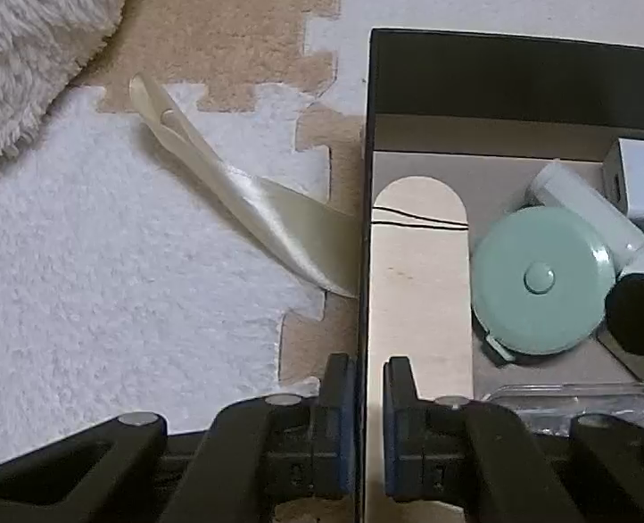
Find the depth of the cream ribbon located at <251, 195>. 229 mm
Find which of the surface at <451, 25> and the mint round tape measure located at <540, 279> lies farther from the camera. the surface at <451, 25>
Range to the surface at <169, 48>? 282 mm
What's the distance from my viewpoint to the flat pale stick located at <420, 279>? 216 mm
Work out how far the flat pale stick located at <420, 279> is from the black box located at <598, 74>. 93 mm
